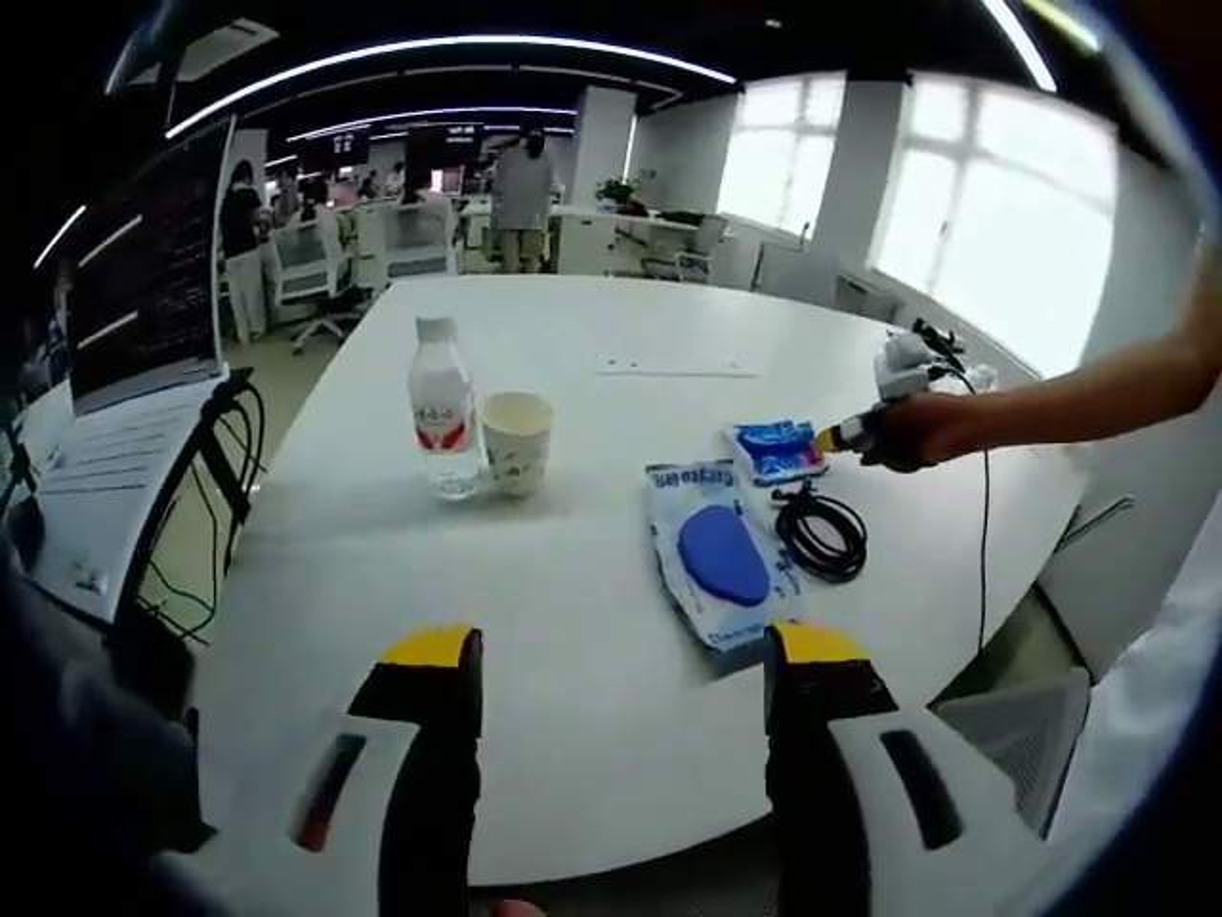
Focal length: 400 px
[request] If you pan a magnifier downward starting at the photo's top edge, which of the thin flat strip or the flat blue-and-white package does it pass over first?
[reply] The thin flat strip.
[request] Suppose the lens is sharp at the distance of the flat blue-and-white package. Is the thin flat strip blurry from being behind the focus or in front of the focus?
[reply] Behind the focus.
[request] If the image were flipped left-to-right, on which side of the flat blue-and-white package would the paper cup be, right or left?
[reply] Right.
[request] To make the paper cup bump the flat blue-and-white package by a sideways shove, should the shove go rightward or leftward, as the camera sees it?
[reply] Rightward.
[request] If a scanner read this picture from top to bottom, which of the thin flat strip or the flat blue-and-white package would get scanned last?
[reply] The flat blue-and-white package.
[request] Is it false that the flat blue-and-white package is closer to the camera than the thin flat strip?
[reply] No.
